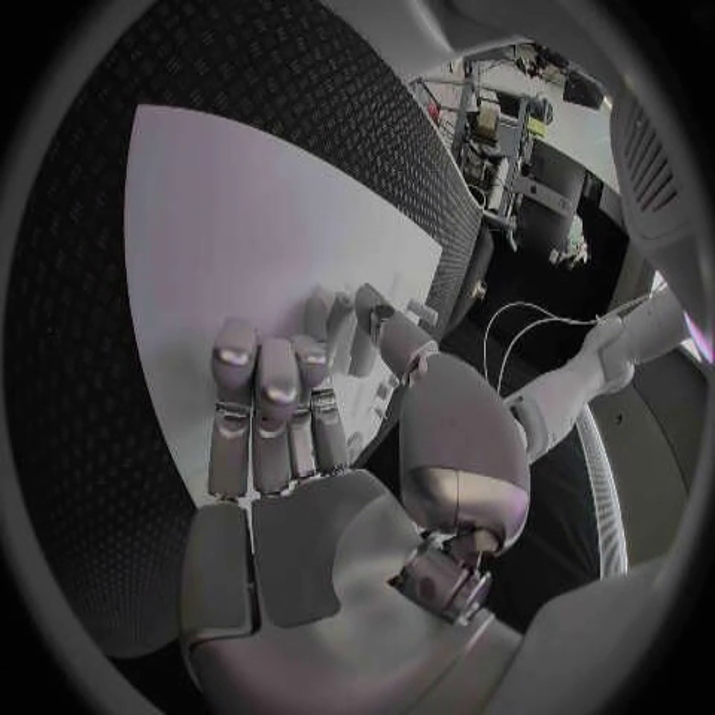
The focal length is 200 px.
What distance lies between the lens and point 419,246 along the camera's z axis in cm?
23.5

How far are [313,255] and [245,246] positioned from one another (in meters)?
0.046

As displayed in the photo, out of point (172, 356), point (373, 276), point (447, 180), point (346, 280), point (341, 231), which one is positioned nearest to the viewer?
point (172, 356)

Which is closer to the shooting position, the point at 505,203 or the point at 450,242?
the point at 450,242

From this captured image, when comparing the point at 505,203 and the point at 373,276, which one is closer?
the point at 373,276

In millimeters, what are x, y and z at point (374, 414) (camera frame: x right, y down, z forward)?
(44, 91, 388)

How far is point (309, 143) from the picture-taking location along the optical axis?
0.086 meters

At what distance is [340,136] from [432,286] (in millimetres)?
304

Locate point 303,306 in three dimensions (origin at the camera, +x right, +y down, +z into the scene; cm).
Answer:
(-3.3, -2.8, 13.3)

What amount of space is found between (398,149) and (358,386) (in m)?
0.218

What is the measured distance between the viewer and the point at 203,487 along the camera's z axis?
0.388 feet

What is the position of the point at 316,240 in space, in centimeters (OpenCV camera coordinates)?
(-2.2, -5.8, 11.7)

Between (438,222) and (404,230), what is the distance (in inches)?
4.82

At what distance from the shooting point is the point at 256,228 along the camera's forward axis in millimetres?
86

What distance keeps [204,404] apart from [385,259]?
177 millimetres

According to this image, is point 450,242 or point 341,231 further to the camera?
point 450,242

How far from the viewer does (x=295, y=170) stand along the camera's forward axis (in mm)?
86

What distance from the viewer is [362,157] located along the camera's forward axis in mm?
116

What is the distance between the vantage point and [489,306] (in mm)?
2162

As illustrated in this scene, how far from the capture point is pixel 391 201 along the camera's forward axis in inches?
6.36

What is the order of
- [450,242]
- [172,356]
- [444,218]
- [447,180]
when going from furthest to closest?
[450,242] → [444,218] → [447,180] → [172,356]

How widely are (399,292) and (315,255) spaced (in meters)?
0.146

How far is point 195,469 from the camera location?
108mm
